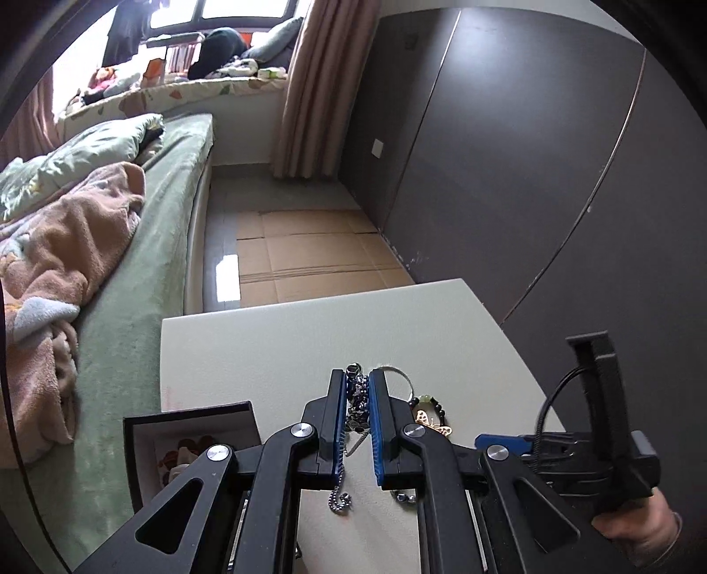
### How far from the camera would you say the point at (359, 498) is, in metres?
0.190

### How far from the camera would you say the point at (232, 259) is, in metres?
0.973

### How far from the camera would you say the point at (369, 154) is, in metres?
1.281

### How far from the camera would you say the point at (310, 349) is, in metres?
0.283

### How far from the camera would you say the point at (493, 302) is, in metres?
0.760

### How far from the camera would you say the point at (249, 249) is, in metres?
1.035

